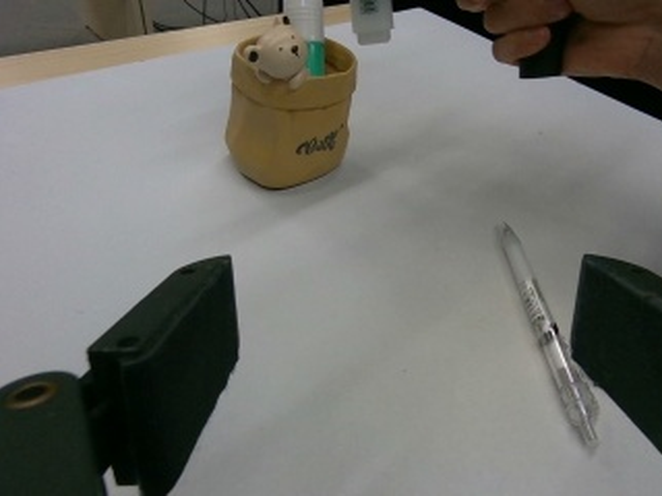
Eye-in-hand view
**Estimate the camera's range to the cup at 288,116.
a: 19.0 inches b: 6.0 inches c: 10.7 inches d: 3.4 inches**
c

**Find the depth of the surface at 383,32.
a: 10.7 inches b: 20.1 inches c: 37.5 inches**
a

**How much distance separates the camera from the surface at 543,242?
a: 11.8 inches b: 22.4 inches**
a

